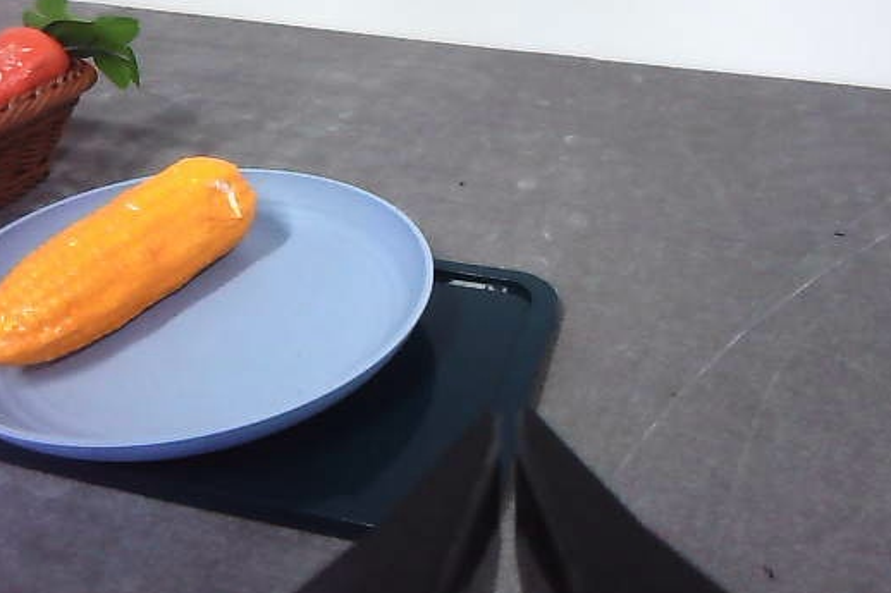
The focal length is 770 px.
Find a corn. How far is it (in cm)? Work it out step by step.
Position in the image: (117, 260)
Endpoints: (79, 219), (140, 313)
Size in pixels = sqrt((140 - 79)**2 + (313 - 219)**2) = 112 px
Physical size ~ 4.6 cm
Distance = focal length * physical size / size in pixels = 770 * 4.6 / 112 = 31.6 cm
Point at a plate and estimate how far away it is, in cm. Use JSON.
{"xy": [310, 325], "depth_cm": 34.2}
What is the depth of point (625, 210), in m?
0.469
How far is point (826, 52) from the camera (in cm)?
68.2
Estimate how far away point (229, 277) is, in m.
0.368
